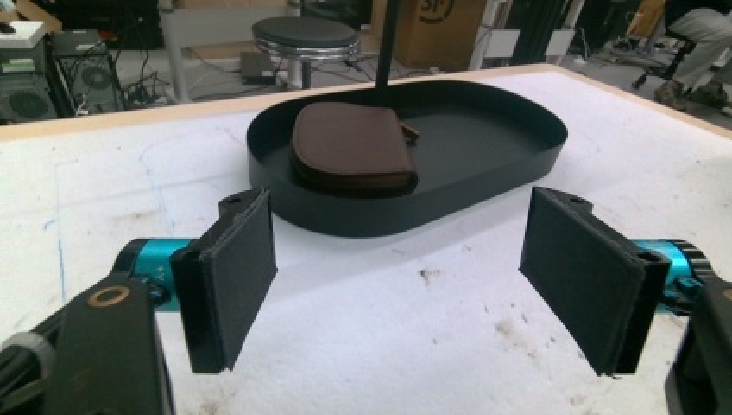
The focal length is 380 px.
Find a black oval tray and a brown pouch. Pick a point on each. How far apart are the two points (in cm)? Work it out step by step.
Black oval tray: at (485, 149), depth ≈ 35.5 cm
Brown pouch: at (351, 158), depth ≈ 25.6 cm
Gap in the image plane ≈ 12.5 cm
Depth gap = 35.5 - 25.6 = 9.9 cm
Straight-line distance = sqrt(gap in the image plane^2 + depth gap^2) = sqrt(12.5^2 + 9.9^2) = 15.9 cm
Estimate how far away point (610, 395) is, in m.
0.17
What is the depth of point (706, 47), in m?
2.54
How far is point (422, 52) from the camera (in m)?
2.46
